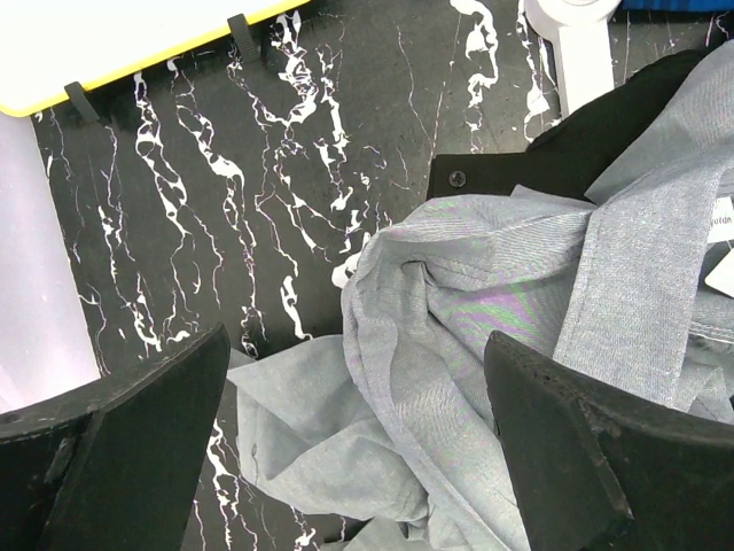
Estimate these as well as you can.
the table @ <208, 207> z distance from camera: 37.7 centimeters
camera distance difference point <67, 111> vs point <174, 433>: 29.0 centimeters
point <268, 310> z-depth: 37.5 centimeters
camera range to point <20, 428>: 6.6 centimeters
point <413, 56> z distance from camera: 33.0 centimeters
